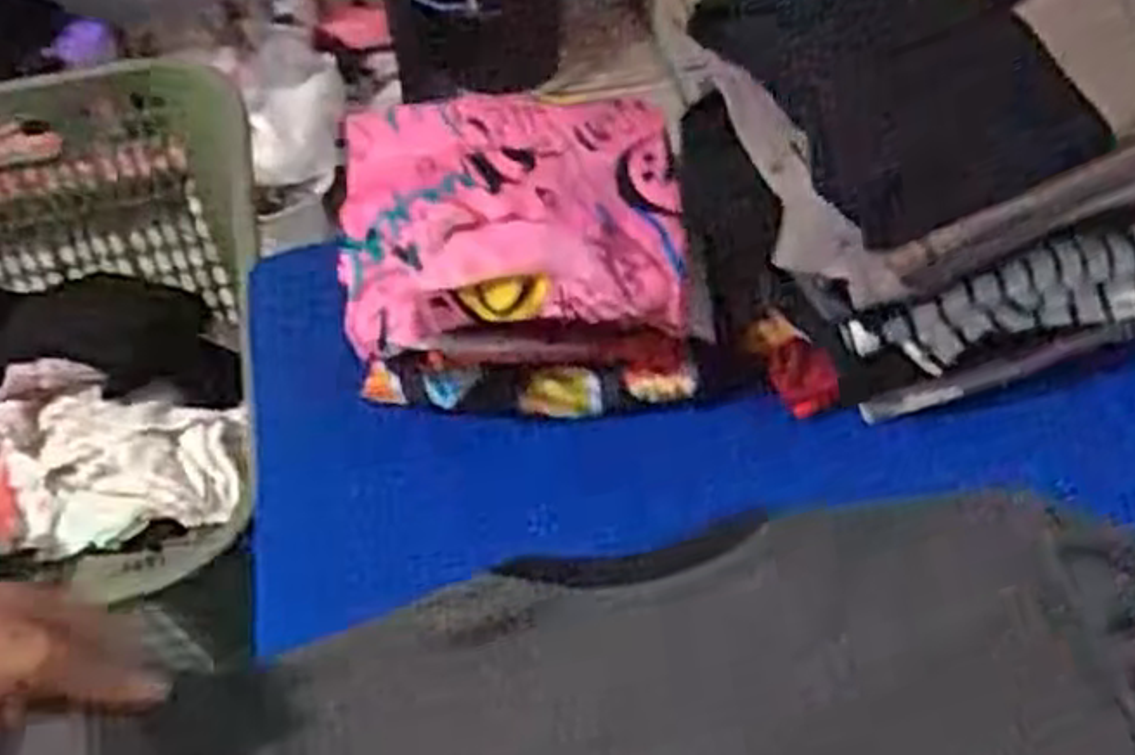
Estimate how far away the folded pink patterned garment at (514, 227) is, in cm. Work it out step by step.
Endpoints: (339, 227), (685, 229)
Physical size ≈ 20.7 cm
Apparent size = √((685 − 339)² + (229 − 227)²) = 346 px
Focal length ≈ 1160 px
Depth = focal length × physical size / apparent size = 1160 × 20.7 / 346 = 69.4 cm
